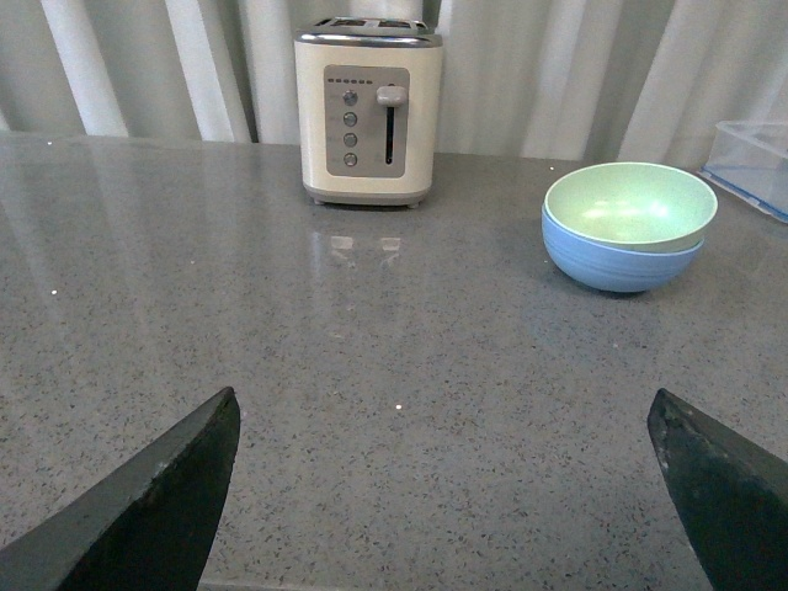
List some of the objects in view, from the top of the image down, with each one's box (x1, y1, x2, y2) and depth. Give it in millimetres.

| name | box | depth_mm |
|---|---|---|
| white curtain | [0, 0, 788, 167] | 703 |
| cream toaster | [294, 17, 442, 207] | 480 |
| clear plastic container | [701, 121, 788, 223] | 657 |
| light green bowl | [544, 163, 718, 252] | 454 |
| blue bowl | [542, 207, 703, 293] | 387 |

